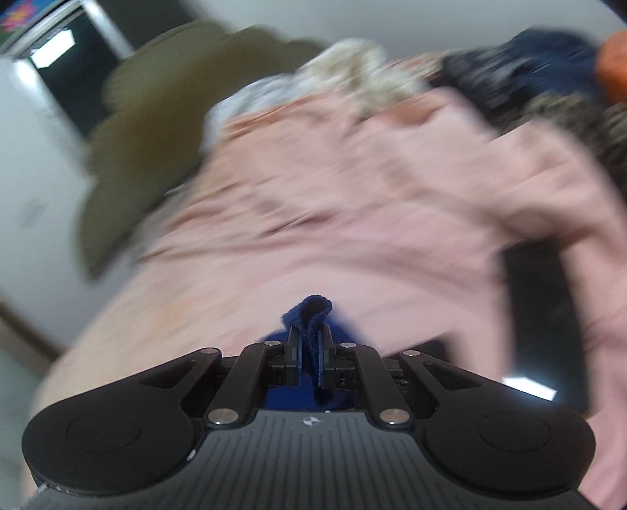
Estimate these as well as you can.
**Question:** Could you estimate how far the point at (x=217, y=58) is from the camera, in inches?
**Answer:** Approximately 50.5 in

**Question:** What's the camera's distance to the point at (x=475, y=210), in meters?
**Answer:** Approximately 0.214 m

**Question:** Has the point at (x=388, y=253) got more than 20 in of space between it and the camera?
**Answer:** No

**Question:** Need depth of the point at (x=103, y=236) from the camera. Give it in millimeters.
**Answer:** Approximately 1218 mm

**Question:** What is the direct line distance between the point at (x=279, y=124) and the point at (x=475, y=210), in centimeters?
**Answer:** Approximately 49.5 cm

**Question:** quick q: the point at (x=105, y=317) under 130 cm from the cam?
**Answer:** Yes

